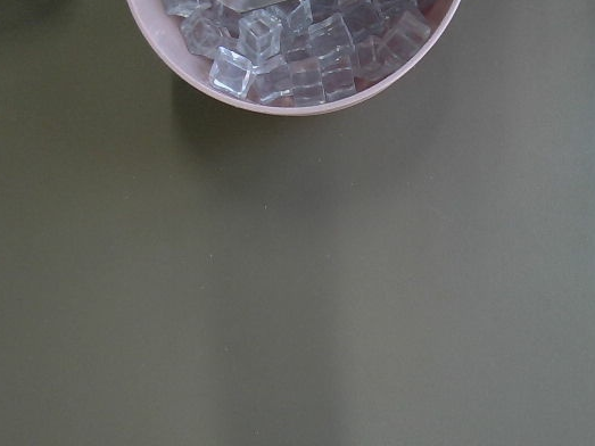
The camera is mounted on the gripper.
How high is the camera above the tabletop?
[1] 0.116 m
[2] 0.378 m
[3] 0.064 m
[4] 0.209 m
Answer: [2]
